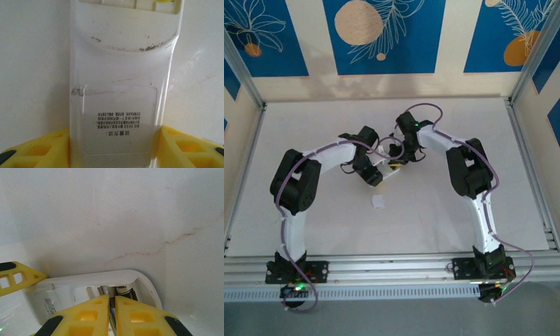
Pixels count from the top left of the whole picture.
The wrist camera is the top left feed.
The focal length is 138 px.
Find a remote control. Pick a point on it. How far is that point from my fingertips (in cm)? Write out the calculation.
Where the fingertips would meet: at (114, 135), depth ≈ 9.4 cm
Remote control: at (122, 52), depth ≈ 6.6 cm
Ahead = object depth - fingertip depth = 6.6 - 9.4 = -2.8 cm
Right of the fingertips ≈ 0.3 cm
Down from the fingertips ≈ -5.0 cm
Straight-line distance = sqrt(ahead^2 + right^2 + down^2) = sqrt((-2.8)^2 + 0.3^2 + (-5.0)^2) = 5.7 cm
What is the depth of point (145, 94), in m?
0.074
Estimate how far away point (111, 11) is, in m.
0.061
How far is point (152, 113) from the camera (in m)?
0.078
